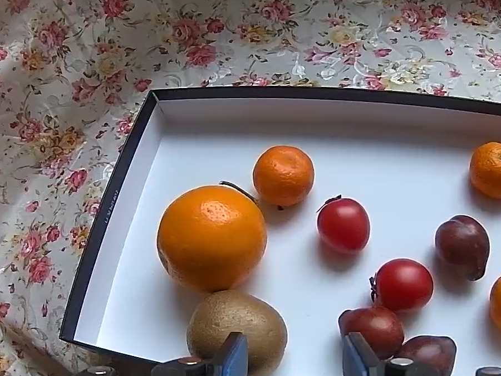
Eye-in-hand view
Q1. How wide does the cherry tomato at column 344, row 225 measure?
Options: 3 centimetres | 9 centimetres | 5 centimetres
A1. 3 centimetres

Q2. From the camera's point of view, is the kiwi at column 230, row 311 or the box at column 393, row 152 farther away?
Options: the kiwi | the box
A2. the box

Q3. Along the viewing direction, how far away is the cherry tomato at column 344, row 225?
Options: 36 centimetres | 25 centimetres
A3. 25 centimetres

